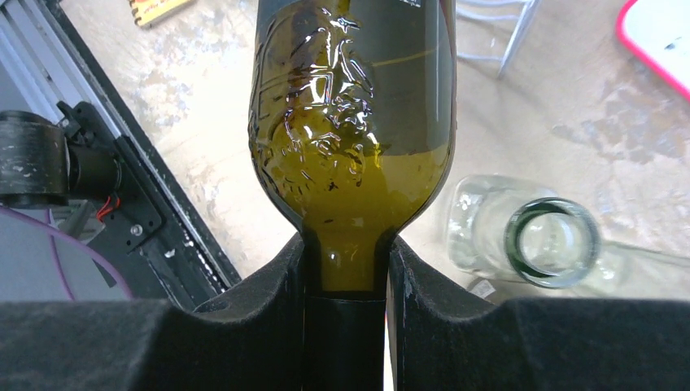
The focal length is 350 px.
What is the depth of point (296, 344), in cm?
10.6
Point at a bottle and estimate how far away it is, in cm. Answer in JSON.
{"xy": [353, 107], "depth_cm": 11.3}
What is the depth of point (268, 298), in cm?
7.8
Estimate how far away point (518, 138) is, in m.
0.35
